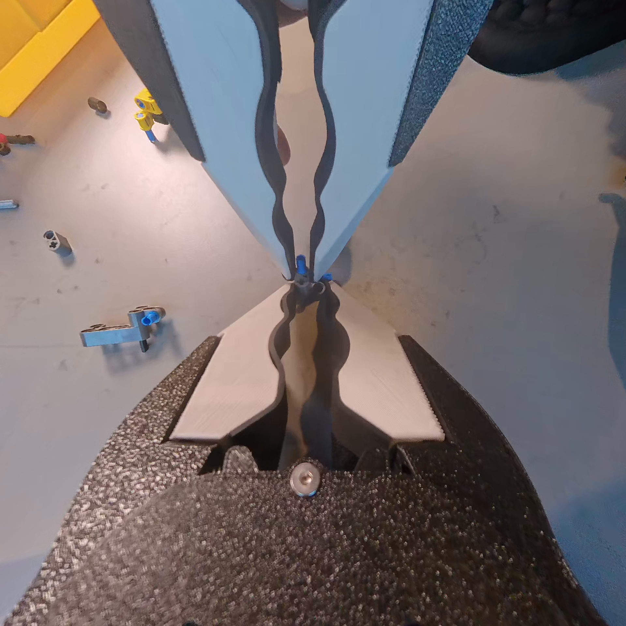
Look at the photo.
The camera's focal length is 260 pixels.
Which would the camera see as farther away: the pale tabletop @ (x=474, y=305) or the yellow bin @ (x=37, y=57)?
the yellow bin
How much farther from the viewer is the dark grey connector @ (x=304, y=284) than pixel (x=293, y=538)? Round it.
around 0.10 metres
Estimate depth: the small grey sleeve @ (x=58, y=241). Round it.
around 0.16 metres
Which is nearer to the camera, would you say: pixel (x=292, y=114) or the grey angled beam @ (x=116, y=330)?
the grey angled beam @ (x=116, y=330)
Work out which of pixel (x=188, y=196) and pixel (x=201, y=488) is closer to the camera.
pixel (x=201, y=488)
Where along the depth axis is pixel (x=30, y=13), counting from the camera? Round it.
around 0.17 metres
